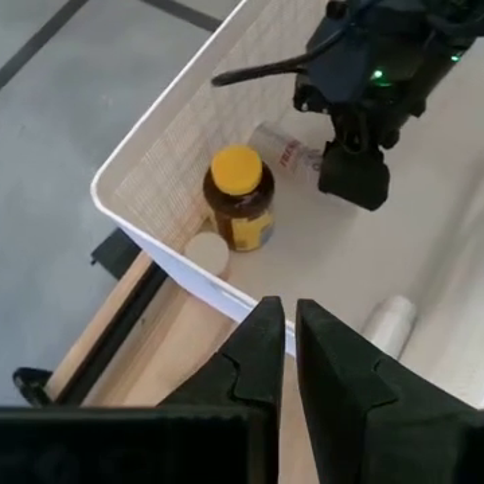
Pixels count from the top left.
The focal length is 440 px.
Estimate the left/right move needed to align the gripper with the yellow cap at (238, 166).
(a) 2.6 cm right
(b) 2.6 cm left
(b) 2.6 cm left
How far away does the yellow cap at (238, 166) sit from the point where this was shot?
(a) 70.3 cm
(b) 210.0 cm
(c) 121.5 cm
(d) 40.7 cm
(d) 40.7 cm
